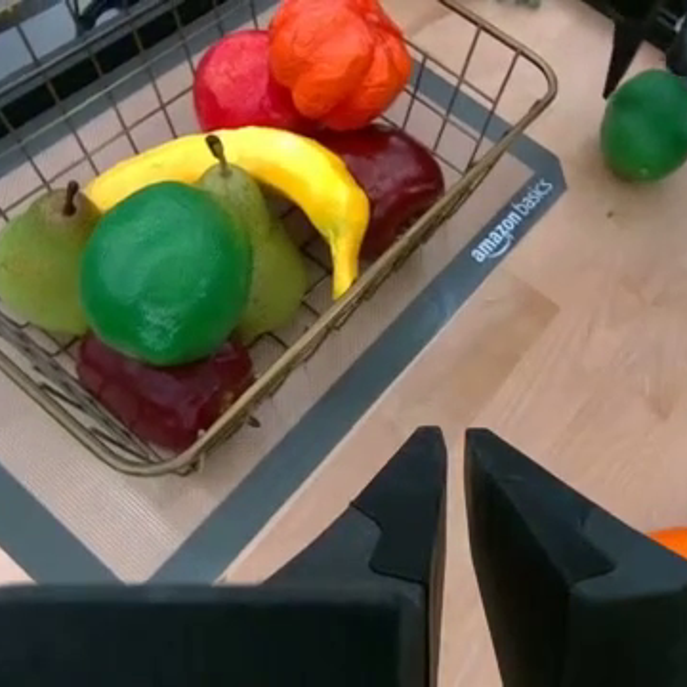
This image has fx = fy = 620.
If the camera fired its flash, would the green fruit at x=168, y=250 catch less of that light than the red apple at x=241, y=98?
No.
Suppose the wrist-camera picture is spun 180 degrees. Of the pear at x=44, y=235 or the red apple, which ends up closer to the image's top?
The pear.
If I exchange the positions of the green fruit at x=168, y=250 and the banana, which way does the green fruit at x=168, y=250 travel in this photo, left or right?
Right.
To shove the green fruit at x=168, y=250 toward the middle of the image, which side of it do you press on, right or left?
Left.
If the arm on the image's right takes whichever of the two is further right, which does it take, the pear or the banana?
The banana.
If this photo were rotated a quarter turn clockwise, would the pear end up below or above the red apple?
Above.
